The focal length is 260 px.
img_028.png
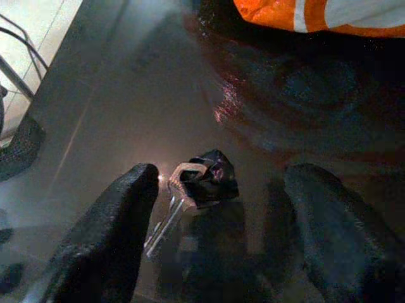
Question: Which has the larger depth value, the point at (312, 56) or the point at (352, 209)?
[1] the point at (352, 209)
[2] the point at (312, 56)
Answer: 2

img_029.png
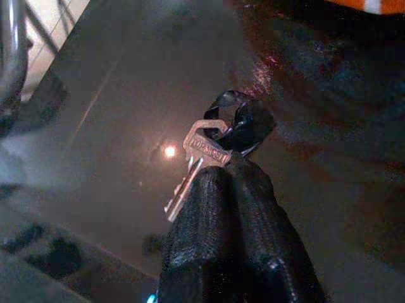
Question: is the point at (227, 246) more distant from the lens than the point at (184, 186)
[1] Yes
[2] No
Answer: 2

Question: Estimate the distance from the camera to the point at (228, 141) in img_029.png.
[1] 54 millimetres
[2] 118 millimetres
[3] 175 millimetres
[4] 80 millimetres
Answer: 2

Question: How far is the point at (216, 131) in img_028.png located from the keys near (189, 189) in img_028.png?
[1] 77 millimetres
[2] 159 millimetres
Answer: 1

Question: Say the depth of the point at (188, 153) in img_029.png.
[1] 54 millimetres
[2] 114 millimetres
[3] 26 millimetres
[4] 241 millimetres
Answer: 2

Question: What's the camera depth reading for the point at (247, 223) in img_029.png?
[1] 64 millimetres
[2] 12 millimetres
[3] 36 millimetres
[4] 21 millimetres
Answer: 1

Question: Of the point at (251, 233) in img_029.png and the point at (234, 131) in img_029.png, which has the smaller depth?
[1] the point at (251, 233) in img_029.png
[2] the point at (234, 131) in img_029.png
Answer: 1

